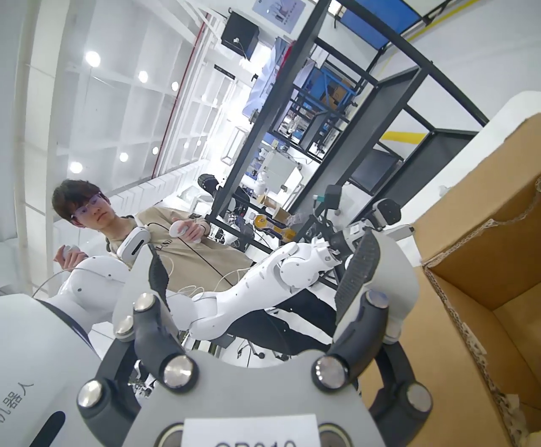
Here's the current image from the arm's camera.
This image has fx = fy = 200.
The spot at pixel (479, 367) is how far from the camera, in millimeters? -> 158 mm
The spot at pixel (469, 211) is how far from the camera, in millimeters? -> 216 mm
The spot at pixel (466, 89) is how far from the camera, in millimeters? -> 1203 mm
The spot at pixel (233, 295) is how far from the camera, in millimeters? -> 523 mm
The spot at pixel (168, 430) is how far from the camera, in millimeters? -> 47 mm
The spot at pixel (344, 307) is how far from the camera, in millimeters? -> 85 mm
